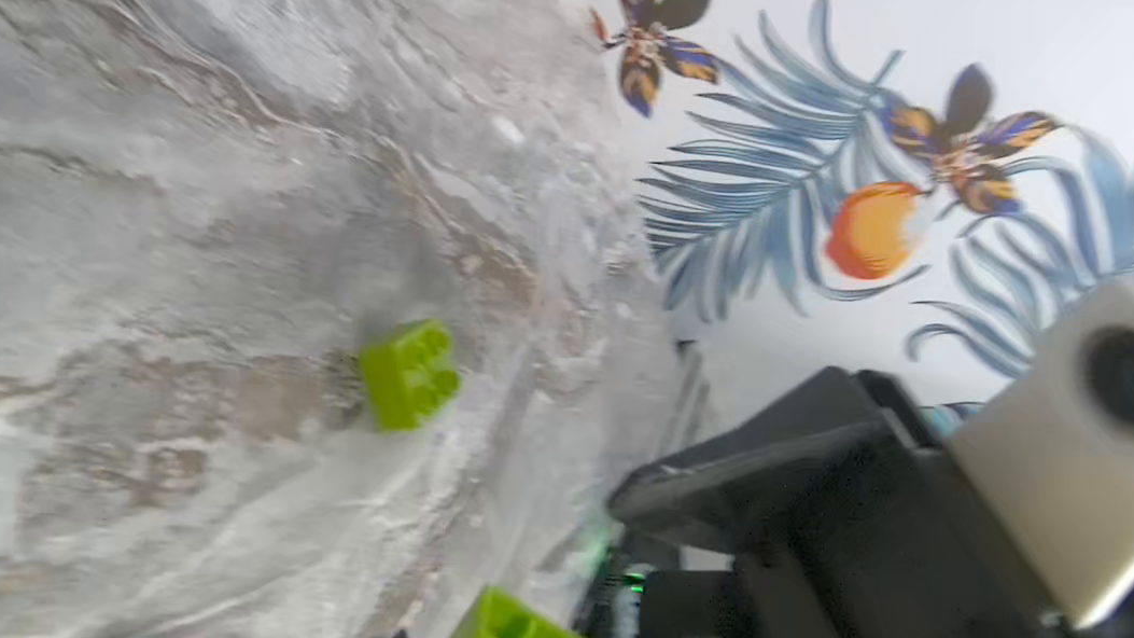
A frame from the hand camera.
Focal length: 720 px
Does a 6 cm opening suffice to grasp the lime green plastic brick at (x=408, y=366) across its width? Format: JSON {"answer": true}
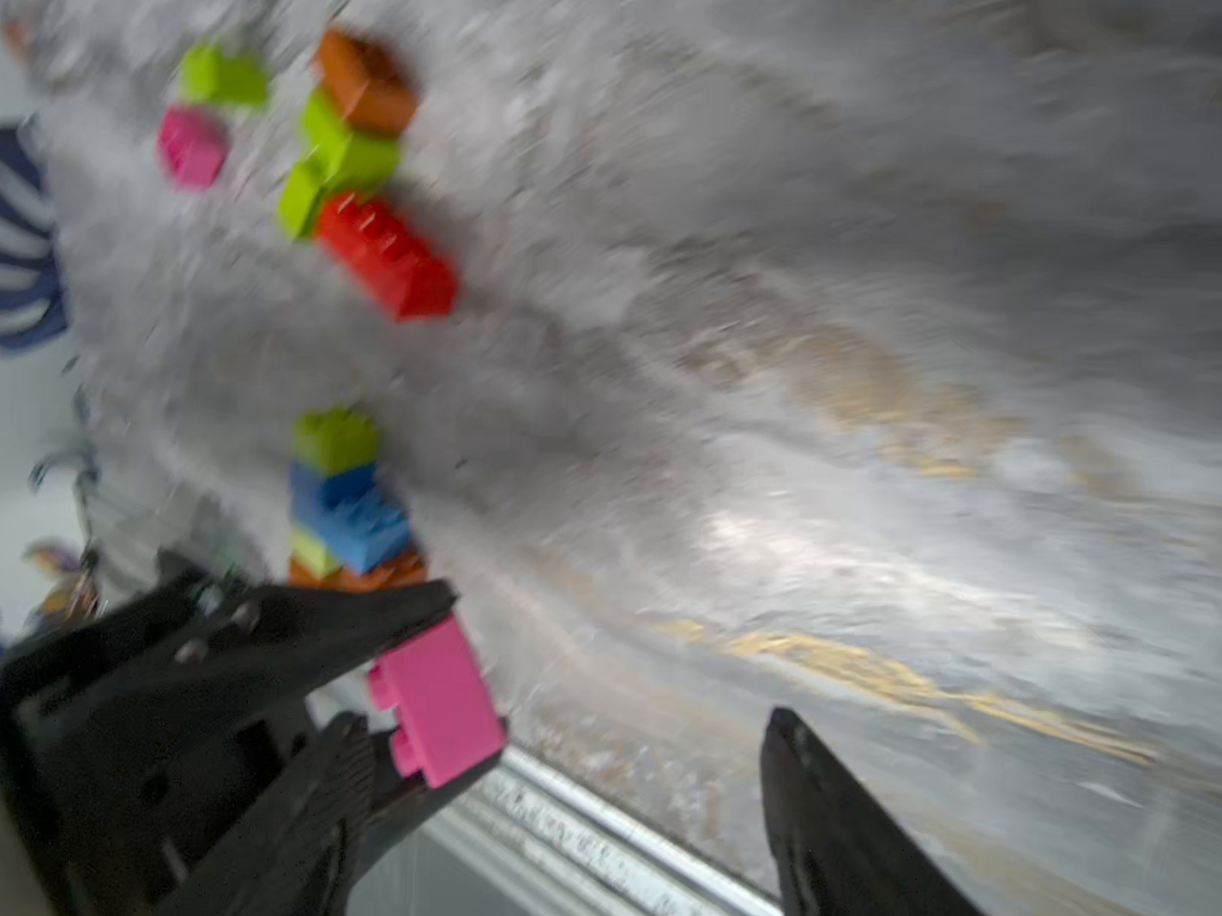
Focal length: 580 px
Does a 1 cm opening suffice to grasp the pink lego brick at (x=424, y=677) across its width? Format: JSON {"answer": false}
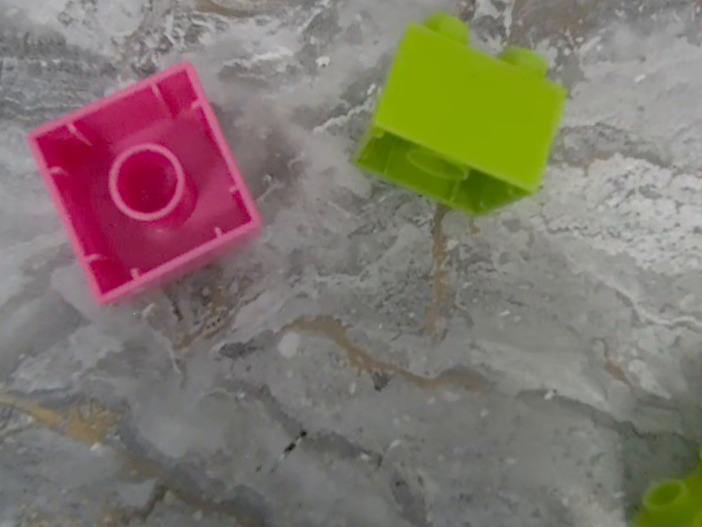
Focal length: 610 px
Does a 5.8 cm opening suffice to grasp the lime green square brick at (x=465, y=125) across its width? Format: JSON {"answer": true}
